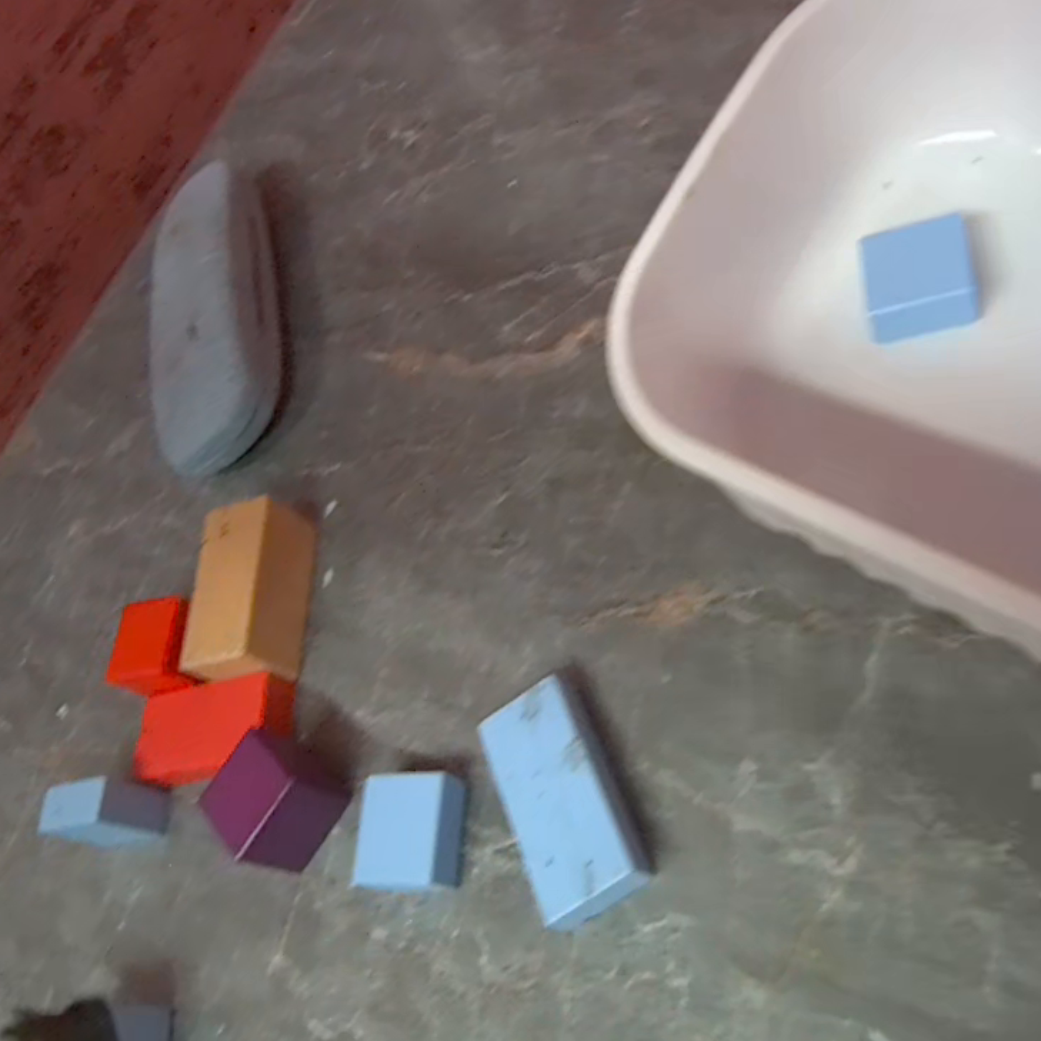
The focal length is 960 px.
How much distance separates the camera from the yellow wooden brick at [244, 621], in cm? Its depth is about 33.4 cm.
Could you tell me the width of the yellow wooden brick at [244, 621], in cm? Just about 4.0 cm.
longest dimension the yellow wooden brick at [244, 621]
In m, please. Around 0.061 m long.
